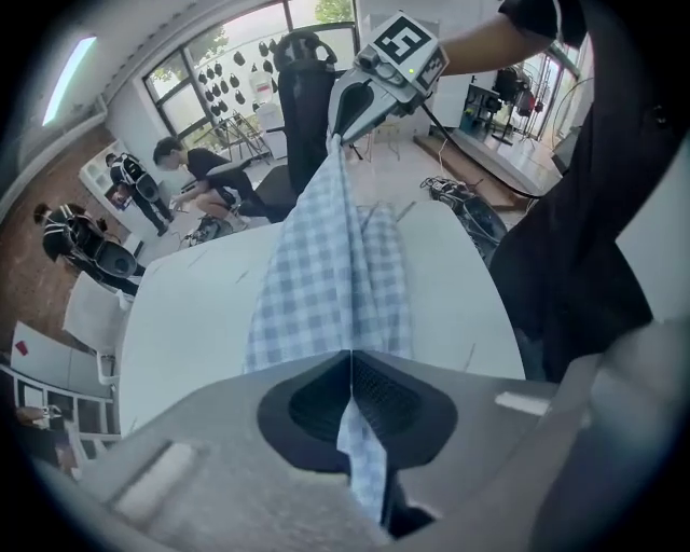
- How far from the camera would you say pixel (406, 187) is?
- Pixel (406, 187) has a depth from the camera of 148 cm.
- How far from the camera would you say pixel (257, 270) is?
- Pixel (257, 270) has a depth from the camera of 21 cm.
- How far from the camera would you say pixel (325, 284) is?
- Pixel (325, 284) has a depth from the camera of 18 cm.
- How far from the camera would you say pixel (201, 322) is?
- Pixel (201, 322) has a depth from the camera of 18 cm.
